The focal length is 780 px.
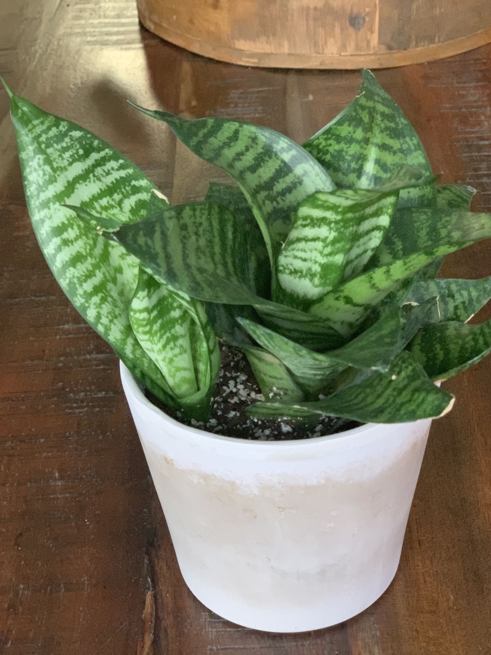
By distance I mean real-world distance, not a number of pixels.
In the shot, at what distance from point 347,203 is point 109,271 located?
0.30 feet

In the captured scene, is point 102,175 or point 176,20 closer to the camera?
point 102,175

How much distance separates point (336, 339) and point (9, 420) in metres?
0.22

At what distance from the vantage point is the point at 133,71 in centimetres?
71

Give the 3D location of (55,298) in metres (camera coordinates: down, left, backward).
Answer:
(-0.02, 0.11, -0.47)

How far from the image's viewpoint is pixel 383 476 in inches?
10.3

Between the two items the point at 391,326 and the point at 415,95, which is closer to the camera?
the point at 391,326

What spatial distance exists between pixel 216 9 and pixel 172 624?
528 millimetres

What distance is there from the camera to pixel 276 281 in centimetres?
25

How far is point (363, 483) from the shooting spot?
26 cm

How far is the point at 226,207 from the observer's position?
0.82ft

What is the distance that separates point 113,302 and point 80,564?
0.46 feet

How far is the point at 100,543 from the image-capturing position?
0.35 meters

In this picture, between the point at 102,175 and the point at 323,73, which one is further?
the point at 323,73

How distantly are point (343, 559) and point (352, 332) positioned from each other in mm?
90

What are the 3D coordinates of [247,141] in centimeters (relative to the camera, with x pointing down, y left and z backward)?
(-6, 0, -25)

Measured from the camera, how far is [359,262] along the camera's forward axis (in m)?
0.24

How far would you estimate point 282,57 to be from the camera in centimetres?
67

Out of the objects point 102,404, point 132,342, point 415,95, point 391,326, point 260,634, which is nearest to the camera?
point 391,326

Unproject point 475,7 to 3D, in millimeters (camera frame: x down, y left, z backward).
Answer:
(-274, -198, -668)

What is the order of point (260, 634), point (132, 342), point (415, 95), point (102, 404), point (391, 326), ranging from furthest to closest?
1. point (415, 95)
2. point (102, 404)
3. point (260, 634)
4. point (132, 342)
5. point (391, 326)

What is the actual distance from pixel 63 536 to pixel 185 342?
5.5 inches

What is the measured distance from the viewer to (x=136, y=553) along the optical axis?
0.34 metres
